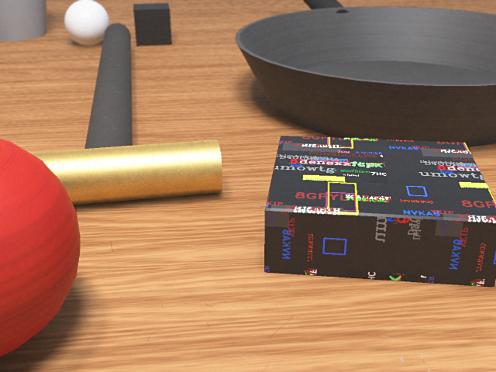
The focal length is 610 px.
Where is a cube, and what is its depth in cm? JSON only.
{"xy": [152, 24], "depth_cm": 59.0}
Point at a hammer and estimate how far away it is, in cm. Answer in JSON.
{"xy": [129, 164], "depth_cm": 28.6}
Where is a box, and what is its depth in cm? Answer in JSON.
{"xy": [380, 211], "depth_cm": 22.7}
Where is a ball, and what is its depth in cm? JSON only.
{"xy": [86, 22], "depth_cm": 57.4}
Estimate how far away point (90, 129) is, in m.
0.33
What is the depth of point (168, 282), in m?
0.24
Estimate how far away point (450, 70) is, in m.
0.49
